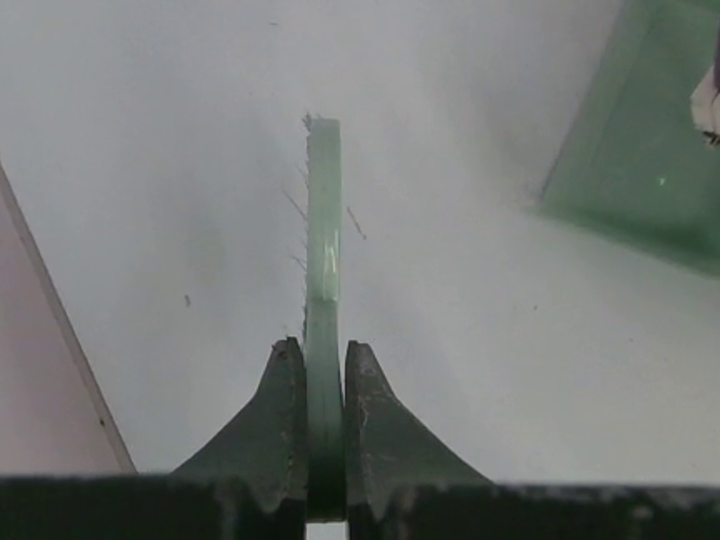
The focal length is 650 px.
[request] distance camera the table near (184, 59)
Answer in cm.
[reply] Close to 45.6 centimetres.
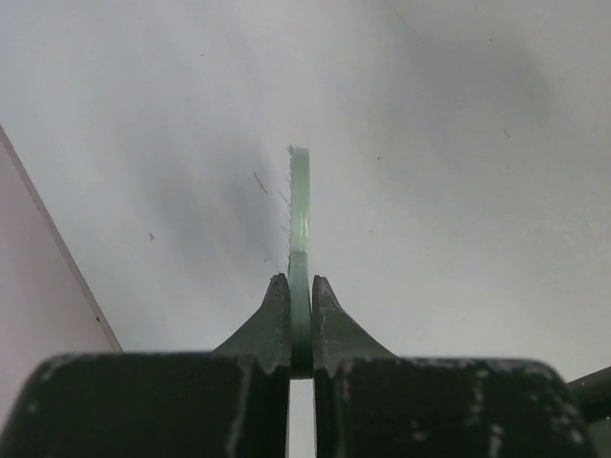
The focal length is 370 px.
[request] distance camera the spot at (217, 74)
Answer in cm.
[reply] Close to 38.3 centimetres.
